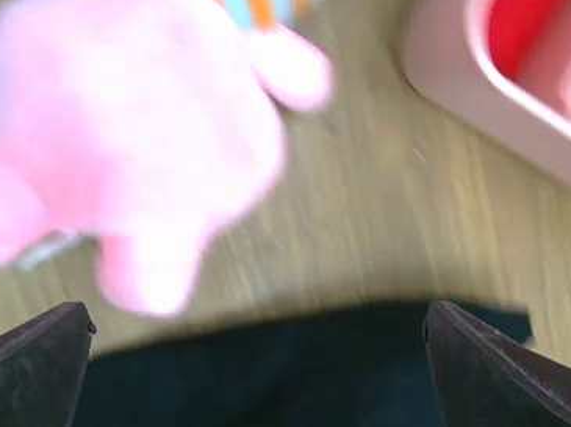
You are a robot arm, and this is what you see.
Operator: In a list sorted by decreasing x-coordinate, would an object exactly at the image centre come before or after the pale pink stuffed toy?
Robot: before
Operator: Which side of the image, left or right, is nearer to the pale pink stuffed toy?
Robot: left
